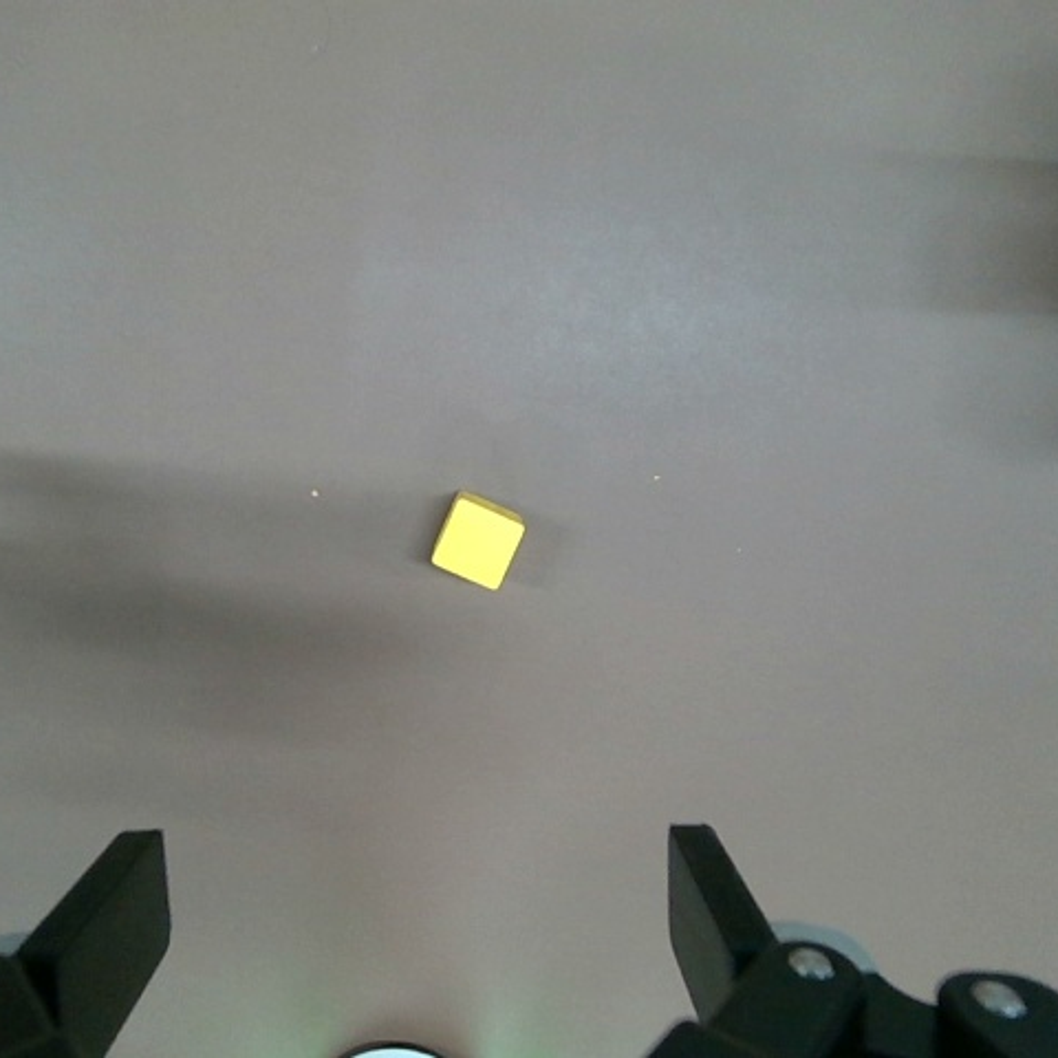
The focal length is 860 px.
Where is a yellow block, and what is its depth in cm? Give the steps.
Position in the image: (481, 534)
Edge pixels: (463, 575), (495, 502)
Span in pixels = sqrt((495 - 463)^2 + (575 - 502)^2) = 80 px
Physical span: about 5.3 cm
Depth = focal length * physical span / span in pixels = 860 * 5.3 / 80 = 57.0 cm
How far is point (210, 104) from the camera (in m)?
0.568
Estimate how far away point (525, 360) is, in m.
0.598
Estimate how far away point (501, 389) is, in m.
0.602
